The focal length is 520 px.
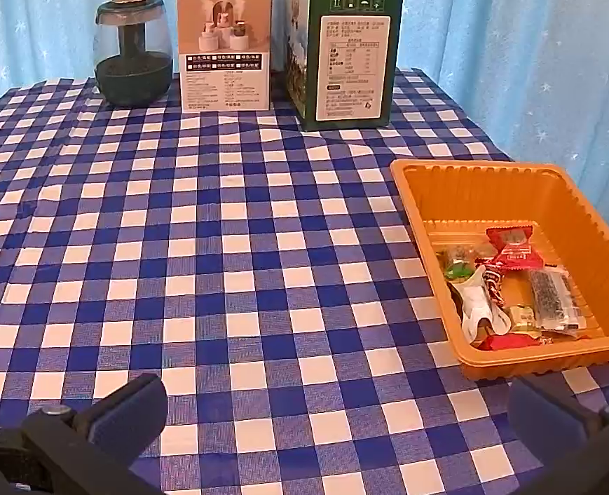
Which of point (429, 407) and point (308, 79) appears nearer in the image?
point (429, 407)

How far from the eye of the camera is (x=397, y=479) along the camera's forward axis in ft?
1.101

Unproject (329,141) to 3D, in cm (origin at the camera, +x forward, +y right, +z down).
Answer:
(68.5, 3.3, -14.1)

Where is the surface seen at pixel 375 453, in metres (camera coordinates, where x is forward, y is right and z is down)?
(0.352, 0.049, 0.147)

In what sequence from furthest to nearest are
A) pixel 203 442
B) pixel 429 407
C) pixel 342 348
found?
pixel 342 348
pixel 429 407
pixel 203 442

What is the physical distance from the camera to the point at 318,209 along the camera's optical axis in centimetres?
57.8

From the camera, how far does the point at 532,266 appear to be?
1.584ft

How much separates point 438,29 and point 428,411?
0.772 m

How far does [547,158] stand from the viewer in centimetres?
104.8

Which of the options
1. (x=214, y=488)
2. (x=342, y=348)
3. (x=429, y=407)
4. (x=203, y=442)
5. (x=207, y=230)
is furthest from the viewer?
(x=207, y=230)

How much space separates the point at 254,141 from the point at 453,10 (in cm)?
53.9

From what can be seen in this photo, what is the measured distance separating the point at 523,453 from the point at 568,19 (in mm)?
858

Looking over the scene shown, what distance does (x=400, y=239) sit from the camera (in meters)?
0.543

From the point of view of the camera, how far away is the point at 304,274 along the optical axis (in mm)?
496

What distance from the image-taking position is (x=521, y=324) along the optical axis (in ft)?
1.426

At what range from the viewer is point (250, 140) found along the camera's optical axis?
2.254 ft

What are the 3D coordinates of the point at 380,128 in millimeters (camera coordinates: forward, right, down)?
(729, 107, -170)

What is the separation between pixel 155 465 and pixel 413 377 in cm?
21.2

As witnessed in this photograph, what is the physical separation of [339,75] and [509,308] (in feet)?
1.260

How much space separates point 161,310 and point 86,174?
26.1 cm

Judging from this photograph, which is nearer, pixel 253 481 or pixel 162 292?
pixel 253 481

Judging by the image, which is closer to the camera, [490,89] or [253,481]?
[253,481]

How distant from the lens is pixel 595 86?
3.005 ft
